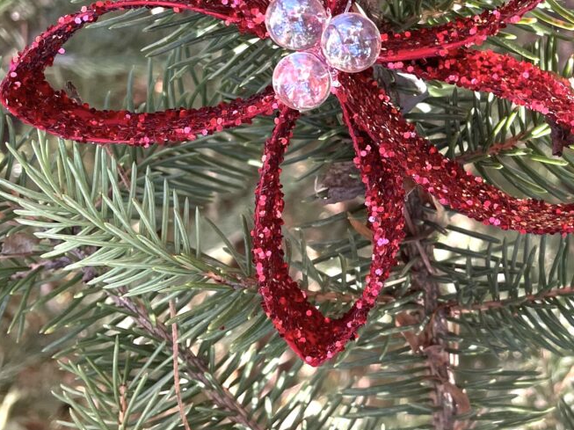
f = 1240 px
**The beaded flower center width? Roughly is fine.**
I'd put it at 21 mm.

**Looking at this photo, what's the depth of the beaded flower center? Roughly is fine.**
Somewhere near 233 mm.

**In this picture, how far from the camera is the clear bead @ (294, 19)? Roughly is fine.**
Close to 231 mm.

